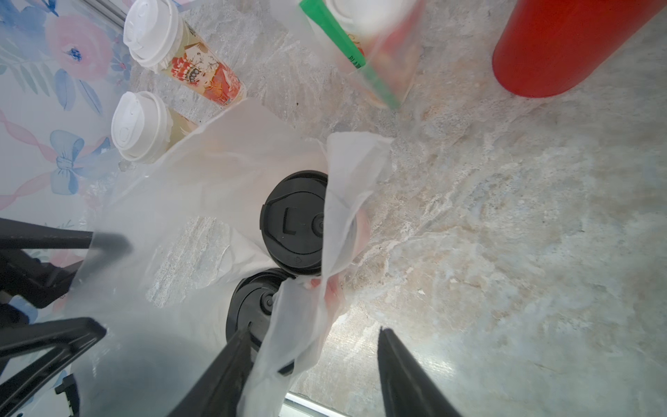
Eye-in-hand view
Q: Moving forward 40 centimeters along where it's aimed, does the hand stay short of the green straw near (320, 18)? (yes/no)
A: No
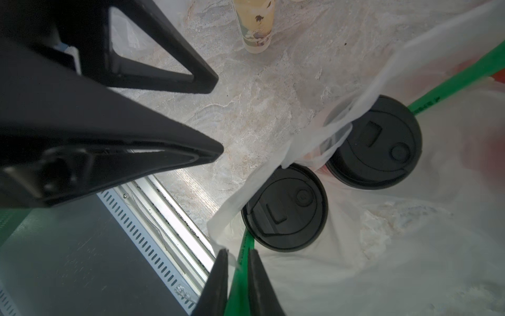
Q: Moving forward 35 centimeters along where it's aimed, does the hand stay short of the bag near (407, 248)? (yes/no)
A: No
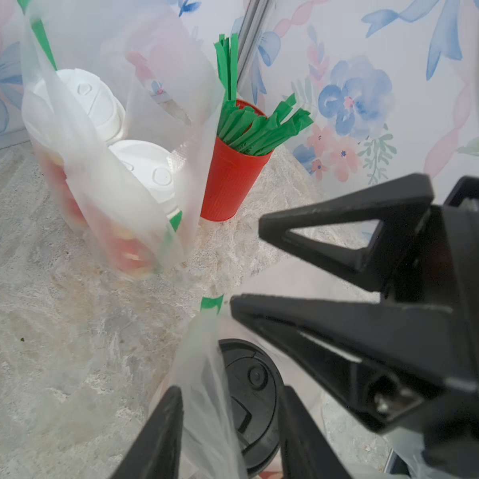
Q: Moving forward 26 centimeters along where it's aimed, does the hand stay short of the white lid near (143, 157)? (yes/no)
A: No
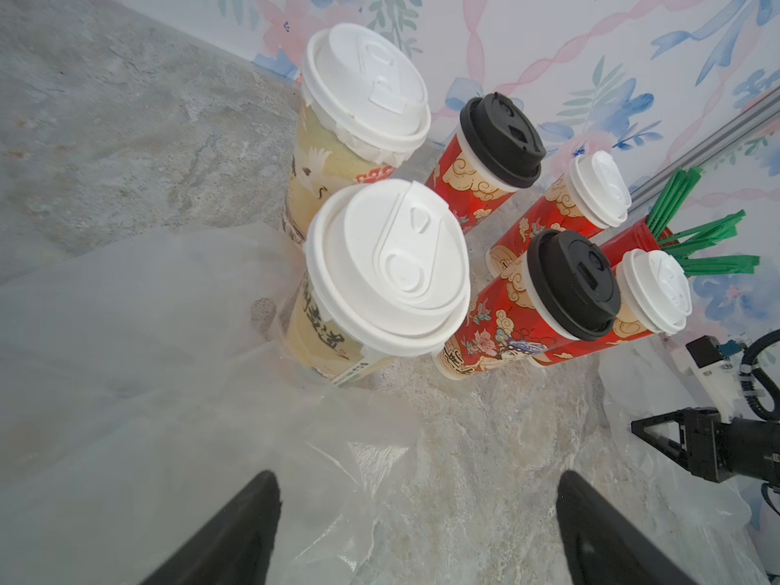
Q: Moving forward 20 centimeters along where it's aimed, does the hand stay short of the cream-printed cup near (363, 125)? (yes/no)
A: No
